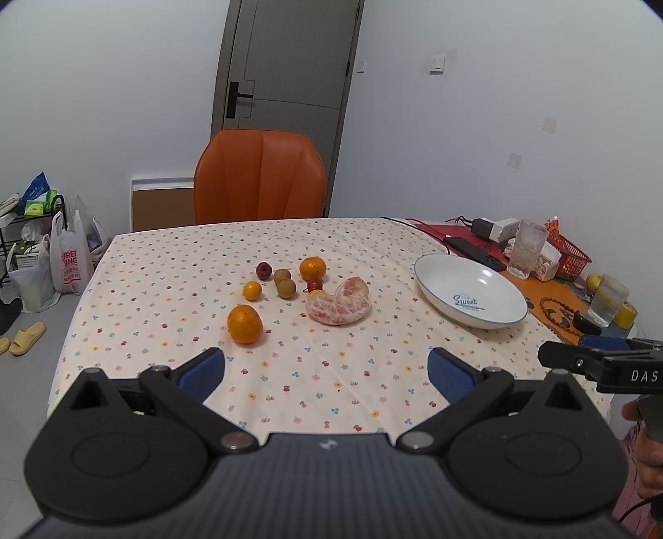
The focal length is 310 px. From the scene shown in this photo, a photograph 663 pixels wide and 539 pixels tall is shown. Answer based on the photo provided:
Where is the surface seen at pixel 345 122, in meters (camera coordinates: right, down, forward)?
(0.125, -1.080, 1.964)

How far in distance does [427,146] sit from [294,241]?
1.076 m

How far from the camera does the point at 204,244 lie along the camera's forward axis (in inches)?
20.99

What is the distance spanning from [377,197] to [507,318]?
1.419 metres

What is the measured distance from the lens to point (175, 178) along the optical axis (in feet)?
5.603

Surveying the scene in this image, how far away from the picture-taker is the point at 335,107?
1.913 m

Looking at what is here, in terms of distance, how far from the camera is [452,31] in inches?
39.61

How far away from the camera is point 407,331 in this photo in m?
0.402

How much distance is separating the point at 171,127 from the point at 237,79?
0.496 m

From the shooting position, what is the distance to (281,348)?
0.343 meters

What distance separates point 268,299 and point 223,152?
2.651 feet

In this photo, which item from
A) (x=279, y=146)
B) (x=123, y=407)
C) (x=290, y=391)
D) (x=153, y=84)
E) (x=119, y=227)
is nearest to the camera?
(x=123, y=407)

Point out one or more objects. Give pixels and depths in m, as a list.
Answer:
- chair (259,176): 1.104 m
- dark red fruit (262,270): 0.452 m
- bench (166,265): 0.451 m
- large orange (244,324): 0.321 m

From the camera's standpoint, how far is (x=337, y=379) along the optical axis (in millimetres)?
315

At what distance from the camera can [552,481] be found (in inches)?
1.47

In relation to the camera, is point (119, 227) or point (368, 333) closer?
point (368, 333)

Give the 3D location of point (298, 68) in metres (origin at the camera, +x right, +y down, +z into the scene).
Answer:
(-0.190, -1.351, 1.662)

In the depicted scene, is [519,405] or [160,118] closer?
[519,405]
